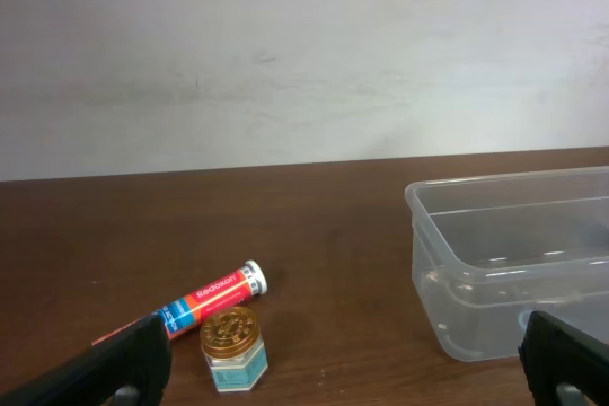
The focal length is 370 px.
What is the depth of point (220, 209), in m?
0.494
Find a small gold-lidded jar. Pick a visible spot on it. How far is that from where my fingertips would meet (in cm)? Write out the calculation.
Where the fingertips would meet: pixel (346, 333), depth ≈ 9.5 cm
Small gold-lidded jar: pixel (231, 342), depth ≈ 24.3 cm
Ahead = object depth - fingertip depth = 24.3 - 9.5 = 14.8 cm
Right of the fingertips ≈ -7.8 cm
Down from the fingertips ≈ 5.8 cm
Straight-line distance = √(ahead² + right² + down²) = √(14.8² + (-7.8)² + 5.8²) = 17.7 cm
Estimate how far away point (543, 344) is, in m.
0.086
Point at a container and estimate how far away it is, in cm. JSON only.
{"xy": [527, 237], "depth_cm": 37.5}
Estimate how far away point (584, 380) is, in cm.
7.1
